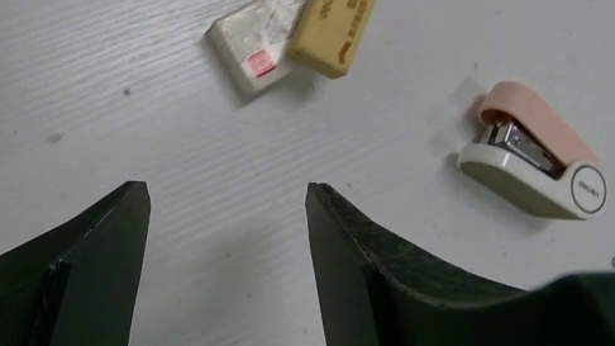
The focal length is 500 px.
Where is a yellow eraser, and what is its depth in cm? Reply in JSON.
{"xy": [324, 42], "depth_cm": 17.5}
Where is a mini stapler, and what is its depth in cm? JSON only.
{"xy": [529, 156], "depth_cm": 21.0}
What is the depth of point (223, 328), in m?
0.19
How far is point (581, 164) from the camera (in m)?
0.21
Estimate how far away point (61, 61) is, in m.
0.18
